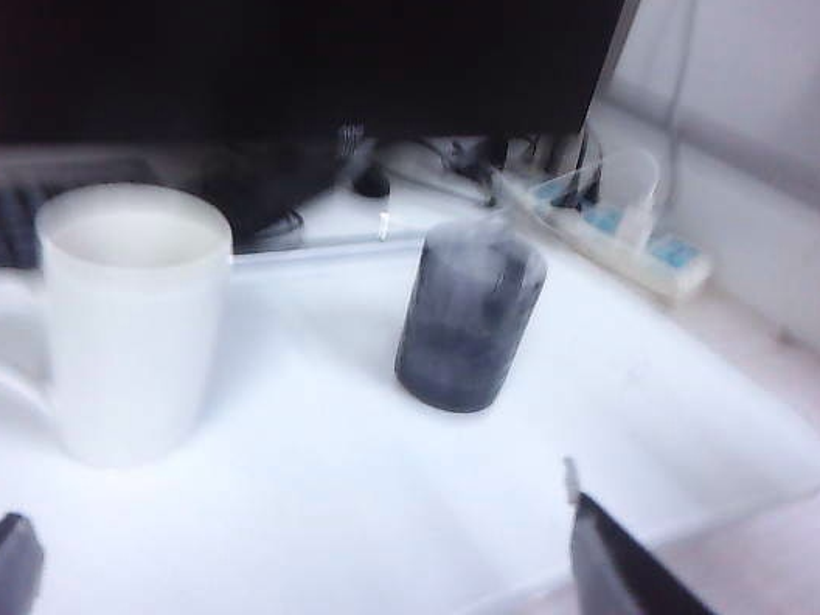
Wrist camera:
Prompt: To give the black cup @ [466, 281] more sideways clearance from the white cup @ [128, 295], which way should the black cup @ [466, 281] be slid in the image, right or left?
Response: right

Prompt: In a horizontally flipped copy of this photo, which side of the black cup @ [466, 281] would the white cup @ [128, 295] be on: right or left?
Response: right

